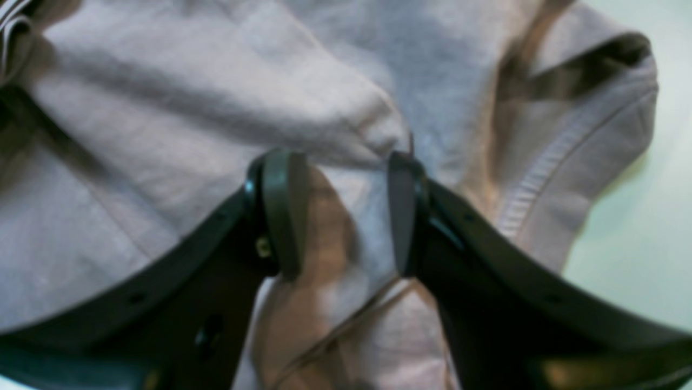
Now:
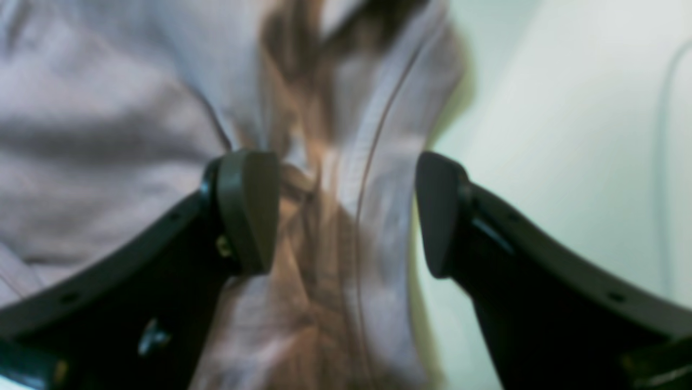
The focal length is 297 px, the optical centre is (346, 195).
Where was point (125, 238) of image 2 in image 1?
hidden
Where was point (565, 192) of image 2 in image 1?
out of view
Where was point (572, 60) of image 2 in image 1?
out of view
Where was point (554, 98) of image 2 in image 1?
out of view
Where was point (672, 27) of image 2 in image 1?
out of view
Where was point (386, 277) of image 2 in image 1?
hidden
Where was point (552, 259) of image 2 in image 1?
on the gripper
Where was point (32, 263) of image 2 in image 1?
hidden
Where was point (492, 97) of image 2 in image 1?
[665, 169]
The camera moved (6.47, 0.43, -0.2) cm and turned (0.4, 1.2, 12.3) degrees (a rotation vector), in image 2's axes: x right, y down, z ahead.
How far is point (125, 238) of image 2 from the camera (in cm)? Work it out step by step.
In image 1: hidden, so can't triangulate
Estimated depth ≈ 10.9 cm
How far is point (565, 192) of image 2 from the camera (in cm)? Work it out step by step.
In image 1: out of view, so can't triangulate
Estimated depth ≈ 13.1 cm
